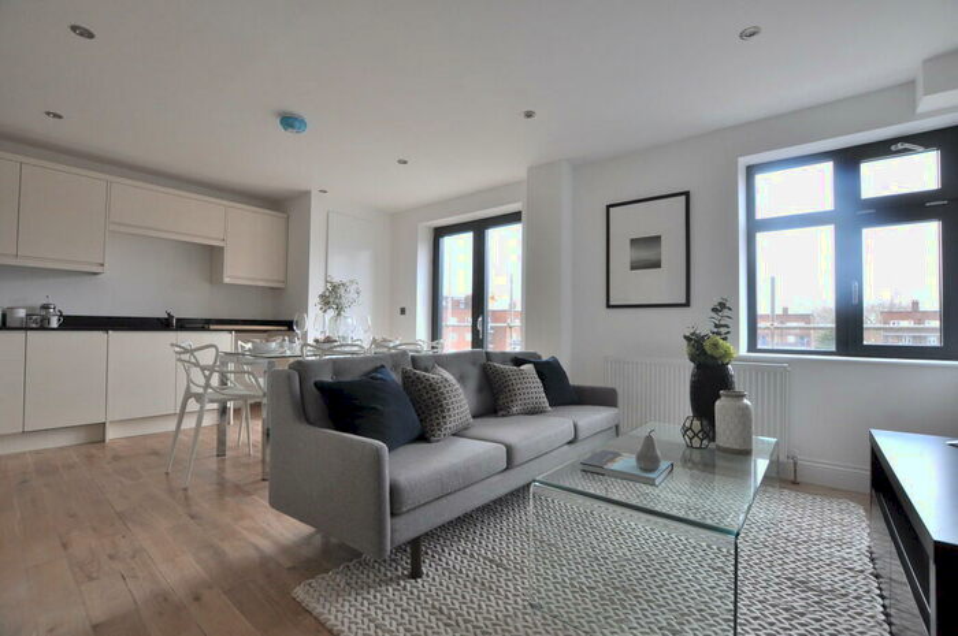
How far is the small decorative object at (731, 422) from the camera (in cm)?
171.9
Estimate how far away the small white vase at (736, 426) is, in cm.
171.9
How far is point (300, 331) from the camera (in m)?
2.759
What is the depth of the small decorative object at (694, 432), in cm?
178.1
